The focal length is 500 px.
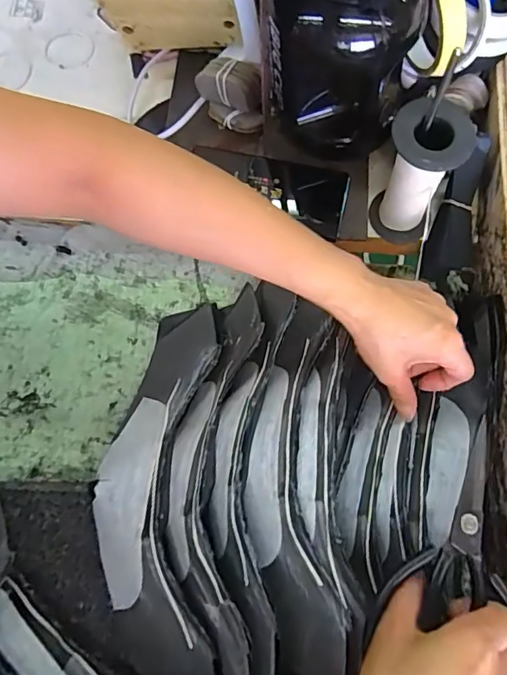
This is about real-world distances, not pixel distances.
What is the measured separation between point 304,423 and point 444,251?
0.206 meters

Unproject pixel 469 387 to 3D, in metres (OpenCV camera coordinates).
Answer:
(0.189, 0.040, 0.411)

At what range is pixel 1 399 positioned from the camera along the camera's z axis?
0.495 meters

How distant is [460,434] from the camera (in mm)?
394

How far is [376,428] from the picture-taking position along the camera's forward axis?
39.8 centimetres

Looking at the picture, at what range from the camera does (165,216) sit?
319 mm

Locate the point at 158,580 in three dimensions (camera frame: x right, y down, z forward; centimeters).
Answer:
(-5.7, 15.7, 37.3)

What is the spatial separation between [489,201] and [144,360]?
34.9cm

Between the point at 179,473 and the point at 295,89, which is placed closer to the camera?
the point at 179,473

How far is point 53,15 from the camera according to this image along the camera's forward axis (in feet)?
1.802

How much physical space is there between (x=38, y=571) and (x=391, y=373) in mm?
305

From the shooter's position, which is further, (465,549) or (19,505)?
(19,505)

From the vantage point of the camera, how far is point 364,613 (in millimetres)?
336

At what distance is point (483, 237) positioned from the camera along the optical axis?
42.9 cm

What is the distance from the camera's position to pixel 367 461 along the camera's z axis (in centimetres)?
39.1

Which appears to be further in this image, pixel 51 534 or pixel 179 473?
pixel 51 534

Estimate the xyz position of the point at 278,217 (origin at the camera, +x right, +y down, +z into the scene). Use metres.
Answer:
(0.020, -0.085, 0.334)

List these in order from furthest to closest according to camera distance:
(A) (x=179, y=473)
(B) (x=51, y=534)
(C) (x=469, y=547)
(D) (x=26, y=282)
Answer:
(D) (x=26, y=282)
(B) (x=51, y=534)
(A) (x=179, y=473)
(C) (x=469, y=547)

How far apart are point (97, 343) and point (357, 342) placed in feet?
0.845

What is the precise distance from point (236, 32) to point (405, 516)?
0.469 metres

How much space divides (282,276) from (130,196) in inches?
4.24

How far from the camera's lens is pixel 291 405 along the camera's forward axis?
1.212 feet

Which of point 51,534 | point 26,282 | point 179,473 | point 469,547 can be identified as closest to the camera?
point 469,547
